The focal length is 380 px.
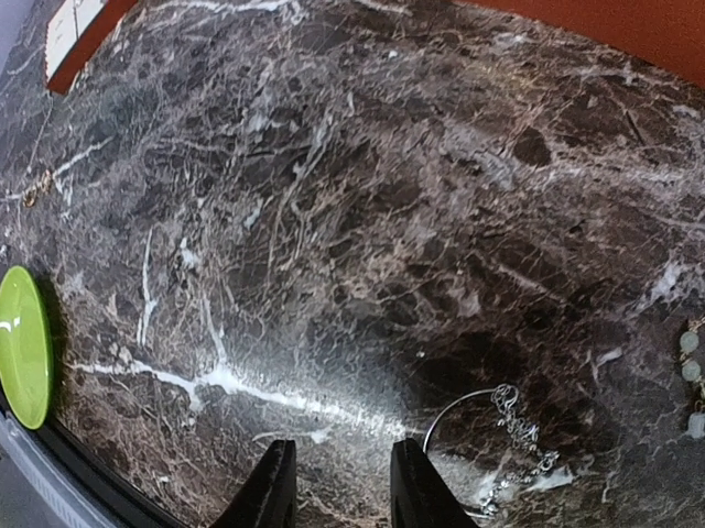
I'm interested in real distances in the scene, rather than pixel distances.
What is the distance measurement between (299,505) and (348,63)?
0.22m

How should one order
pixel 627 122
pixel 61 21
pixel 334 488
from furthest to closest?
pixel 61 21 > pixel 334 488 > pixel 627 122

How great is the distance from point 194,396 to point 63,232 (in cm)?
19.1

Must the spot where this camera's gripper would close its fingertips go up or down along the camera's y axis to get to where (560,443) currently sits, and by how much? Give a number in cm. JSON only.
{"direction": "down", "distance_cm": 1.9}

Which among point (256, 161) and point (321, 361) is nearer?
point (321, 361)

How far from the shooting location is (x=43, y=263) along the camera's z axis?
265 mm

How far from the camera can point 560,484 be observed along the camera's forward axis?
4.67 inches

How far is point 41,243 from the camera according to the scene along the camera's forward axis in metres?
0.27

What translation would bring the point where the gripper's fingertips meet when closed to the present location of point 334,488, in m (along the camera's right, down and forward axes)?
(-0.004, 0.052, 0.060)

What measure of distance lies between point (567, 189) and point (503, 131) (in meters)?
0.04

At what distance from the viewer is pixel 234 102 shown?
0.628 feet

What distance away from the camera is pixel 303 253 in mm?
168

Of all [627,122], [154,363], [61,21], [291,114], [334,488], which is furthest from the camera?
[61,21]

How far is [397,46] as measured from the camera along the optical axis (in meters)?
0.16

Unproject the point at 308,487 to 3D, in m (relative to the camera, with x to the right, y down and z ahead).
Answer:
(-0.016, 0.106, 0.158)

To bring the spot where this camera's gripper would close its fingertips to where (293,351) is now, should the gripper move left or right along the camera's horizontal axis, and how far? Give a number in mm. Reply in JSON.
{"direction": "left", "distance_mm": 22}

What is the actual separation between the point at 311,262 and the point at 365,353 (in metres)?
0.05

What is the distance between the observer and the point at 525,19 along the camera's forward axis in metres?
0.14

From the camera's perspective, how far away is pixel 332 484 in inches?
6.08

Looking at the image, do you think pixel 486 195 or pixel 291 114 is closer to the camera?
pixel 486 195

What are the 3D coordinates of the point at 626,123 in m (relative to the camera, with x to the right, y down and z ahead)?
(0.119, -0.059, 0.119)

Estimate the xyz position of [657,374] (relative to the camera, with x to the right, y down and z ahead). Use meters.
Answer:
(0.124, 0.043, 0.109)

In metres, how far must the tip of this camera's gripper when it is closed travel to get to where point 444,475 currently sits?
0.07

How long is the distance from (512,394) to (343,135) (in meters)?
0.13

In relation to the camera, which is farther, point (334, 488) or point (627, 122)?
point (334, 488)

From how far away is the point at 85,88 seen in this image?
0.27m

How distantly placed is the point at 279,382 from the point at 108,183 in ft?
0.62
